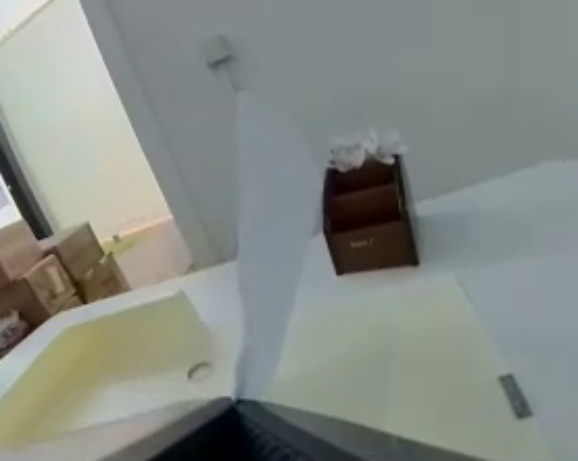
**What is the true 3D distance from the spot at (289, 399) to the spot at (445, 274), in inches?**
8.1 inches

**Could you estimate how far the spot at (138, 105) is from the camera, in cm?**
95.4 centimetres

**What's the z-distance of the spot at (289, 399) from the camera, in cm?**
23.4 centimetres

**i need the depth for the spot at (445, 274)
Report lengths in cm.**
32.3 centimetres

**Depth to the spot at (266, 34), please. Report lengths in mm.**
901 millimetres

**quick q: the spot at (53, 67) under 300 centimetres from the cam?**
yes

